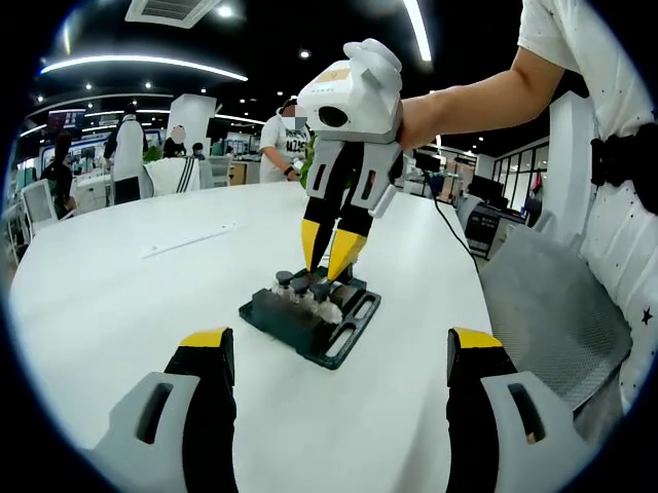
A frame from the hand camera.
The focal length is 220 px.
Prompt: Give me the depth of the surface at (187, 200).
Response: Estimated at 764 mm.

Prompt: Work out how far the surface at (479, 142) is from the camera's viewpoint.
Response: Approximately 4909 mm.

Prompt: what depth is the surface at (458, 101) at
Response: Around 173 mm.

